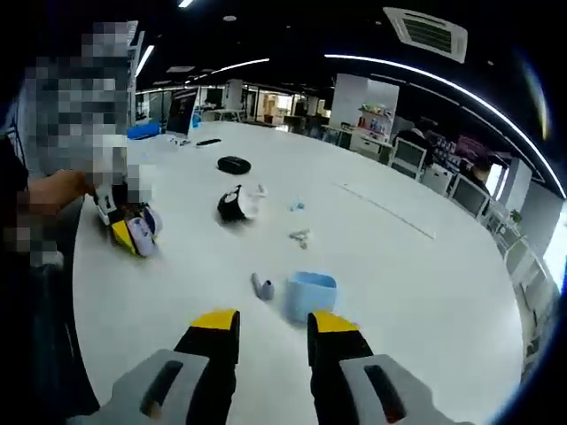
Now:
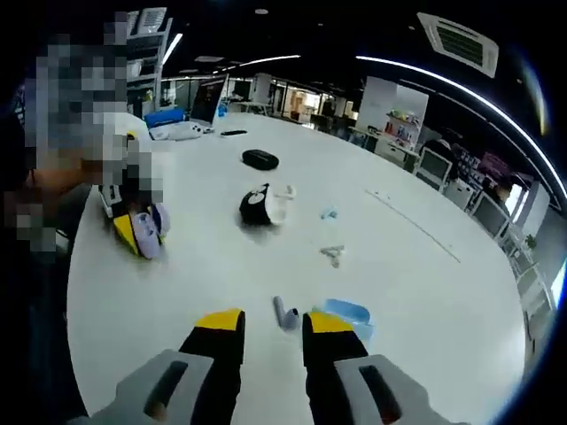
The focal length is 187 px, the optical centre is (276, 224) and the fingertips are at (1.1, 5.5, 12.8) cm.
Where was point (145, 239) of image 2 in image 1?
[141, 240]
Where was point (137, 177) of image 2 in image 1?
[126, 188]
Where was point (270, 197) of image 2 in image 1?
[243, 196]
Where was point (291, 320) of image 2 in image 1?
[265, 290]
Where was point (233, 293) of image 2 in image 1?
[220, 281]
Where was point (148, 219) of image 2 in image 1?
[141, 222]
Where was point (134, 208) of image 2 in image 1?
[128, 214]
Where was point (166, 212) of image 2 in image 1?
[157, 215]
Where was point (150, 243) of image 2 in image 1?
[145, 243]
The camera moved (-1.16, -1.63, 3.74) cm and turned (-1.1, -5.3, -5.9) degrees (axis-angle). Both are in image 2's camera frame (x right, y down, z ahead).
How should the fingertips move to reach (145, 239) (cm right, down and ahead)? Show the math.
Same point in image 1: (141, 240)
Lens distortion: too large to triangulate
Depth by eye ≈ 15.4 cm
Right of the camera ≈ -13.1 cm
Down from the camera ≈ 1.5 cm
From the fingertips = (right, down, depth) - fingertips = (-13.1, 1.5, 15.4) - (1.1, 5.5, 12.8) = (-14.2, -4.0, 2.6) cm
Is that point where the fingertips would close? no
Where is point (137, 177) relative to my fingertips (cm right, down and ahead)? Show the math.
Same point in image 1: (126, 188)
Lens distortion: too large to triangulate
Depth by eye ≈ 19.6 cm
Right of the camera ≈ -18.7 cm
Down from the camera ≈ -6.4 cm
From the fingertips = (right, down, depth) - fingertips = (-18.7, -6.4, 19.6) - (1.1, 5.5, 12.8) = (-19.8, -11.9, 6.8) cm
Is that point where the fingertips would close? no
